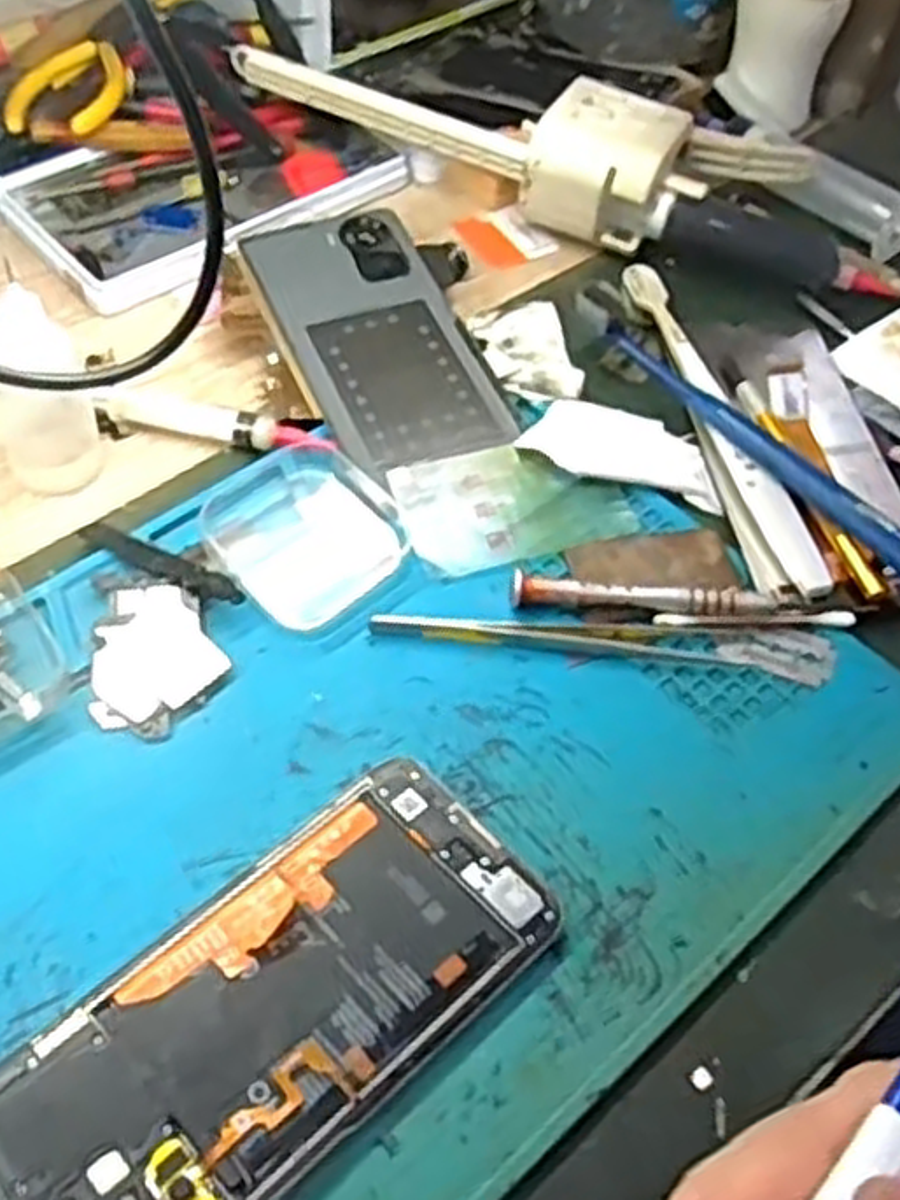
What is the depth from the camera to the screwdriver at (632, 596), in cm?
42.5
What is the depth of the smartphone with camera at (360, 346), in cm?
50.5
